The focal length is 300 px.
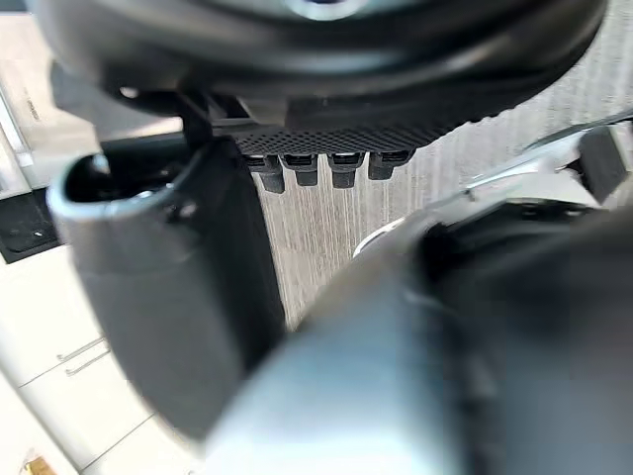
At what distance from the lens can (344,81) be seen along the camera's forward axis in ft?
0.156

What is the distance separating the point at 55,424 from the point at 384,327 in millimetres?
1231

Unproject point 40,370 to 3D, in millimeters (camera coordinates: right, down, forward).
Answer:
(-785, 366, 821)

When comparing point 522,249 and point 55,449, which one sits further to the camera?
point 55,449

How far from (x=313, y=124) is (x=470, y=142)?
0.610 meters

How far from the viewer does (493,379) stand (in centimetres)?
6.5

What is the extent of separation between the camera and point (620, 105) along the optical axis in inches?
17.01

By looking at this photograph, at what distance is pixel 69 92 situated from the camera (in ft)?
0.144

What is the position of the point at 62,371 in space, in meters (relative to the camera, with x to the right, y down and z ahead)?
(-0.752, 0.384, 0.861)

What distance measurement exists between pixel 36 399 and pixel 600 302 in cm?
122.4

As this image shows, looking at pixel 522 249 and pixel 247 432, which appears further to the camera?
pixel 522 249

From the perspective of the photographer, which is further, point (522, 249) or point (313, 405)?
point (522, 249)

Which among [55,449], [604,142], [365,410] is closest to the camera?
[365,410]

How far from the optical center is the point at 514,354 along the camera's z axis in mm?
68

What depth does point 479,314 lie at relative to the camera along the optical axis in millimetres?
79

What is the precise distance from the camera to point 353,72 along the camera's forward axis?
4.6 cm

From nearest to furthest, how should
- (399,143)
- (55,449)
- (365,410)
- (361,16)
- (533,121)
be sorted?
(361,16) < (365,410) < (399,143) < (533,121) < (55,449)

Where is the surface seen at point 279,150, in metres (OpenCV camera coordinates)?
(-0.012, -0.027, 0.090)

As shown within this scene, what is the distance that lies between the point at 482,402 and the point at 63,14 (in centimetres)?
9.5

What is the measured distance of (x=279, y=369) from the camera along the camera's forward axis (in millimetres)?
70

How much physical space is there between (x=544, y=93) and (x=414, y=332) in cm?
59.6

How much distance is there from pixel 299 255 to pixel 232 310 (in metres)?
0.953

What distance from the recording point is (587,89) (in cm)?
44.9
